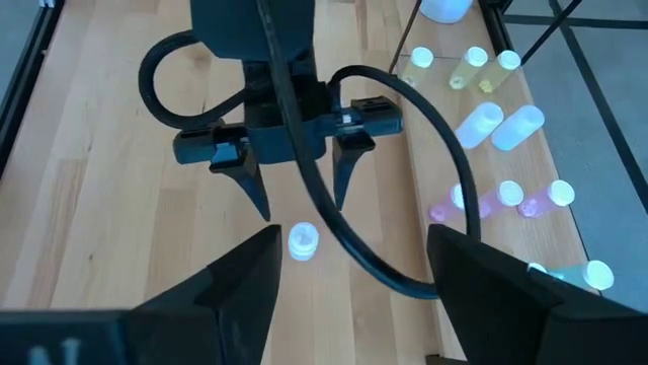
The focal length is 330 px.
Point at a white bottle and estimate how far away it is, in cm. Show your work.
Position in the image: (524, 121)
Edge pixels: (508, 117), (525, 138)
Apparent size = √((525 − 508)² + (138 − 117)²) = 27 px
Real size ≈ 3.3 cm
Depth = focal length × real size ÷ apparent size = 330 × 3.3 ÷ 27 = 40.3 cm
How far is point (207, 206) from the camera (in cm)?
41.5
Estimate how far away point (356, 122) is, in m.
0.261
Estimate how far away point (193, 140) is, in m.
0.250
